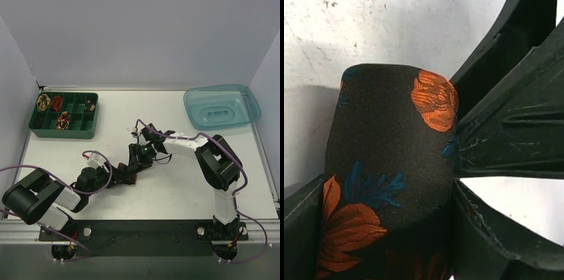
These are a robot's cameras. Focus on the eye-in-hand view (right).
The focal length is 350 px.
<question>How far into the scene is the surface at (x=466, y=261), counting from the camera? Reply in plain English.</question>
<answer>About 104 mm.</answer>
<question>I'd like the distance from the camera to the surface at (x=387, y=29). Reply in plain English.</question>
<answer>I'd estimate 184 mm.</answer>
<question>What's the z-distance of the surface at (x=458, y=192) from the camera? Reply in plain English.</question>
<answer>About 123 mm.</answer>
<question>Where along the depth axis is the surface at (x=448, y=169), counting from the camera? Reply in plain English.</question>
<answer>Estimated at 121 mm.</answer>
